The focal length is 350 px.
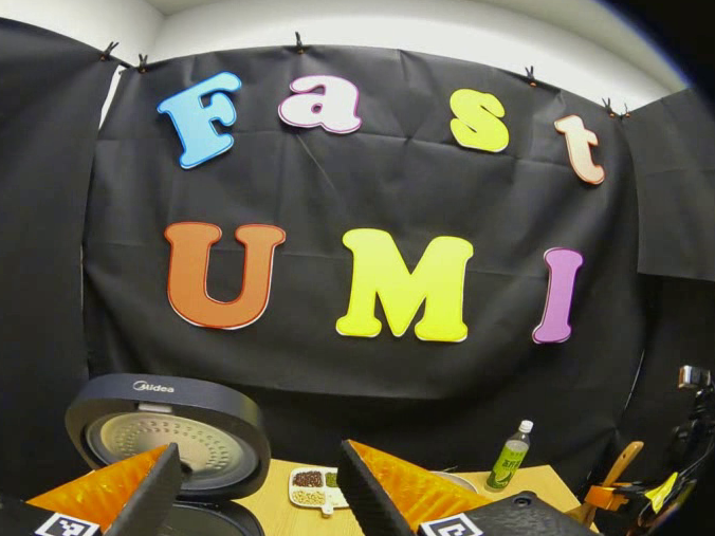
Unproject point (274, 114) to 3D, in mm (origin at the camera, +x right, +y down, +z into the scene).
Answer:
(-200, -492, 835)

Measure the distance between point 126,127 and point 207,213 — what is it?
45.9 centimetres

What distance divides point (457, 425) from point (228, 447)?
71.0 centimetres

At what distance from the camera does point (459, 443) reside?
79.1 cm

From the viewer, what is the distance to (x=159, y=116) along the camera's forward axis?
0.816 m

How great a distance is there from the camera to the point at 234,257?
0.804m

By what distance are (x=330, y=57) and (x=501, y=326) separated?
3.207 ft

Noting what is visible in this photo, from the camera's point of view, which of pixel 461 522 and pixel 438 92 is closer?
pixel 461 522

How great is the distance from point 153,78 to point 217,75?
24.1 centimetres

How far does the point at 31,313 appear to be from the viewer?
53.1cm

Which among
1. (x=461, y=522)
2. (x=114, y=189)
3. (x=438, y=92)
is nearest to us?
(x=461, y=522)

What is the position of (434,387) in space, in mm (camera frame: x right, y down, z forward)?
(210, 333, 800)

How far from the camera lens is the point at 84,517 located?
4.5 centimetres

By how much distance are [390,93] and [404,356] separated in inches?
31.77

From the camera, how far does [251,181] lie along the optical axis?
825 millimetres

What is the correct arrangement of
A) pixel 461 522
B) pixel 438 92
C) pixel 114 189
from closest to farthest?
pixel 461 522
pixel 114 189
pixel 438 92

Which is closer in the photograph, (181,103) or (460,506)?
(460,506)

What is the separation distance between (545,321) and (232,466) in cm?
82.6

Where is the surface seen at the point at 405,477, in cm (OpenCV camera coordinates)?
(2.4, 8.7, 10.4)

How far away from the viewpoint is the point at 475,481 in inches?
23.57

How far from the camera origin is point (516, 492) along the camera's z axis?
538mm

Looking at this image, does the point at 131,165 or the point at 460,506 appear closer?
the point at 460,506

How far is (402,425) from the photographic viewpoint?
2.578 ft
